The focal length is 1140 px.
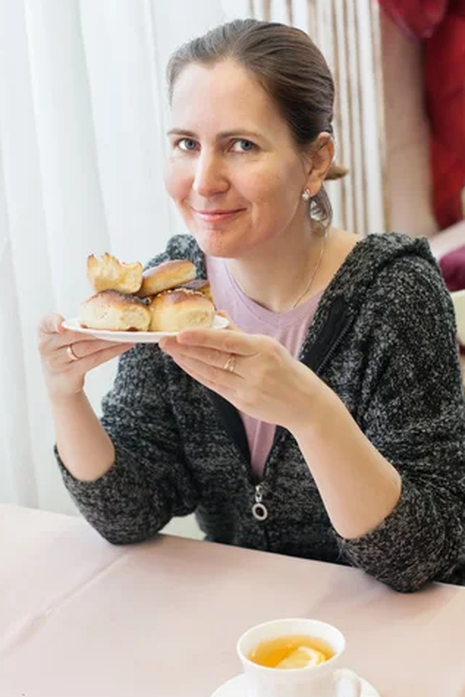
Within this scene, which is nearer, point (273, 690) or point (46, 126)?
point (273, 690)

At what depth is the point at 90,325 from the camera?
106 cm

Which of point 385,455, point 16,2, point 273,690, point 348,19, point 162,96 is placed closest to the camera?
point 273,690

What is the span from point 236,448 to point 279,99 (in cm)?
41

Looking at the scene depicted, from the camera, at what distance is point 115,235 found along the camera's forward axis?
182 centimetres

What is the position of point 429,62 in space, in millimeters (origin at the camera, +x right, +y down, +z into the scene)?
(592, -861, 3416)

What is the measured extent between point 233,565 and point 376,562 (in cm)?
16

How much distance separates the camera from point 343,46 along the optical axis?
2.71 m

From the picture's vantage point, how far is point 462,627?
41.3 inches

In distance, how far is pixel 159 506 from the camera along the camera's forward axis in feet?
4.35

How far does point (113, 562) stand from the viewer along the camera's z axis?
4.11 feet

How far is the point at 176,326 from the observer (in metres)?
1.04

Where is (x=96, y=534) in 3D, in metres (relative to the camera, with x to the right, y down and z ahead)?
(-0.16, 0.21, 1.33)

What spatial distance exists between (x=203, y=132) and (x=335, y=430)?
37cm

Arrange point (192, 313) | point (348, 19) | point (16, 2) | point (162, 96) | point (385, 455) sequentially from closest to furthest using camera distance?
1. point (192, 313)
2. point (385, 455)
3. point (16, 2)
4. point (162, 96)
5. point (348, 19)

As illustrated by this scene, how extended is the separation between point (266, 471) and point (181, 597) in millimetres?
229

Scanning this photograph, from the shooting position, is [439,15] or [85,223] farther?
[439,15]

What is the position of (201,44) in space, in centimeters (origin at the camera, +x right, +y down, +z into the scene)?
(-3, -34, 128)

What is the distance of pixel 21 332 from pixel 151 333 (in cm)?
66

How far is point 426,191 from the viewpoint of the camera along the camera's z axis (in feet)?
11.5

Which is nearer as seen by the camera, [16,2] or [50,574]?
[50,574]

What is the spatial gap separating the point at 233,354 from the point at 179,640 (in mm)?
269

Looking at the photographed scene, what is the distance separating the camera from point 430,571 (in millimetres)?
1142
